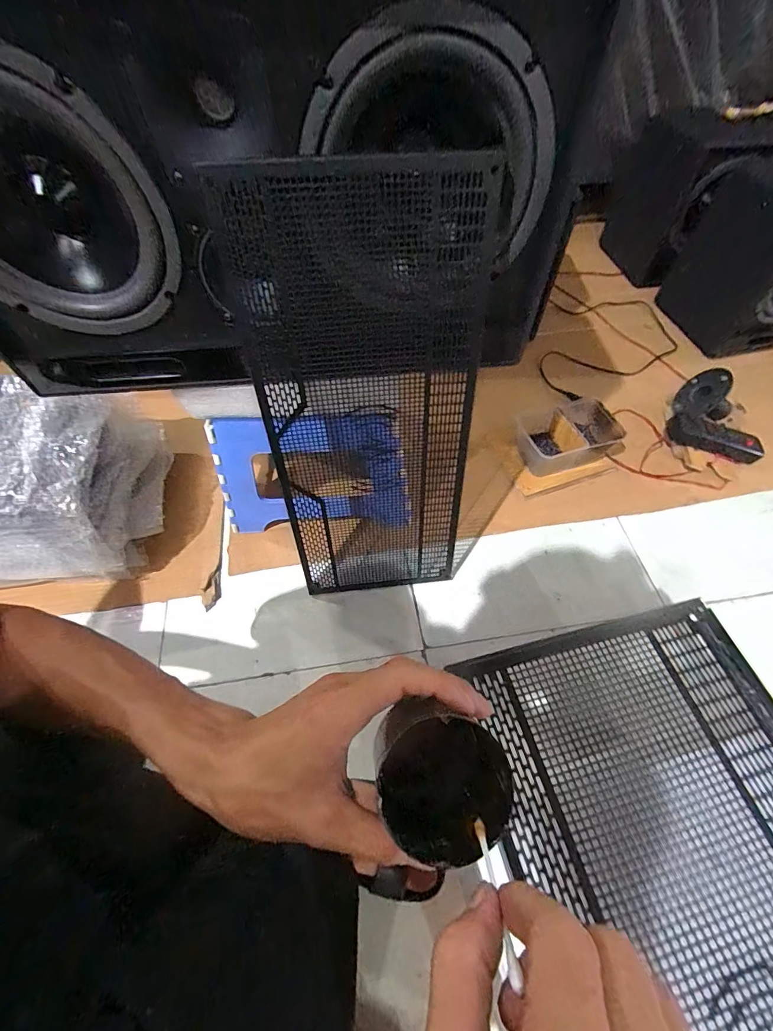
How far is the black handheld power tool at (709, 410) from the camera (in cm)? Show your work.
Opposite edges: (668, 440), (759, 440)
True size parallel to the image plane ~ 18.1 cm
Size in the image = 759 - 668 = 91 px
Focal length ~ 410 px
Depth = focal length * true size / size in the image = 410 * 18.1 / 91 = 81.5 cm
